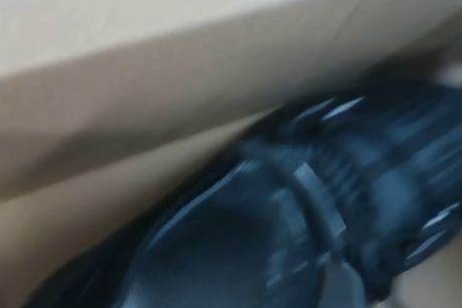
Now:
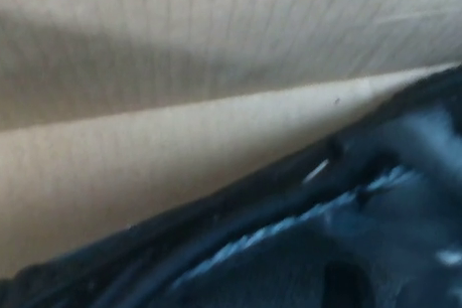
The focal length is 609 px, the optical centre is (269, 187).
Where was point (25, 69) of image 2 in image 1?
[55, 154]
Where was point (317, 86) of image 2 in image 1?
[205, 132]
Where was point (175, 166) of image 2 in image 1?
[133, 191]
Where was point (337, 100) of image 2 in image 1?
[218, 137]
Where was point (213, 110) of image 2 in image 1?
[149, 156]
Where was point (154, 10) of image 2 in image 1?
[120, 116]
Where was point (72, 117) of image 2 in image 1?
[70, 175]
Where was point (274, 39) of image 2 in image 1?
[176, 116]
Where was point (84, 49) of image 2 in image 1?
[85, 139]
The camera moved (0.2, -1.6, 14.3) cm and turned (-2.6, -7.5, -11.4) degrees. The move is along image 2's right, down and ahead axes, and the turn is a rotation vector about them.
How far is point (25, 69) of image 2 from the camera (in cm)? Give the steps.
Same point in image 1: (55, 154)
Lens distortion: small
With the camera's turn undone = (55, 154) rotated by (2.6, 7.5, 11.4) degrees = (153, 95)
Disparity in x = 153 - 25 = 128 px
Pixels from centre = 153 - 269 = -116 px
Depth = (focal length * move right - pixels from centre * move ahead) / disparity = (609 * 0.2 - (-116) * 14.3) / 128 = (121.8 - (-1658.8)) / 128 = 1780.6 / 128 = 13.9 cm
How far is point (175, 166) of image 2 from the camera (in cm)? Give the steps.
Same point in image 1: (133, 191)
Lens distortion: small
With the camera's turn undone = (133, 191) rotated by (2.6, 7.5, 11.4) degrees = (219, 145)
Disparity in x = 219 - 175 = 44 px
Pixels from centre = 219 - 269 = -50 px
Depth = (focal length * move right - pixels from centre * move ahead) / disparity = (609 * 0.2 - (-50) * 14.3) / 44 = (121.8 - (-715)) / 44 = 836.8 / 44 = 19.0 cm
